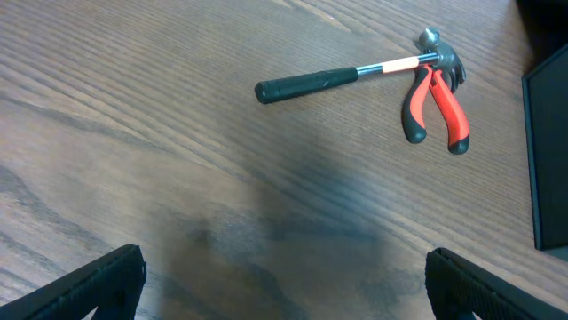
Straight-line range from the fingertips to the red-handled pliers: 22 cm.
